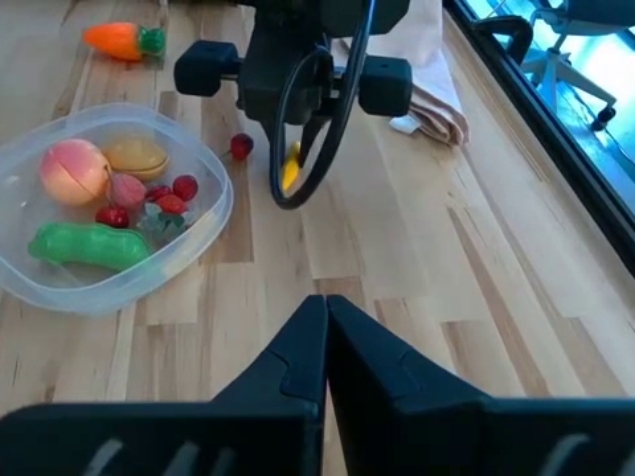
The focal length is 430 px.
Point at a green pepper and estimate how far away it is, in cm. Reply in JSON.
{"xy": [105, 246], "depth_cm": 29.6}
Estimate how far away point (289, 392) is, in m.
0.06
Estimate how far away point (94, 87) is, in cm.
45.5
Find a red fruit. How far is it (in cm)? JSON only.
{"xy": [114, 217], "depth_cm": 31.8}
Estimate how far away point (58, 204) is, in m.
0.35
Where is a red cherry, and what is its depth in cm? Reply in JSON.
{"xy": [241, 140], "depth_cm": 39.8}
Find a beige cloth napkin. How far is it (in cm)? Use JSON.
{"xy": [410, 44], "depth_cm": 52.6}
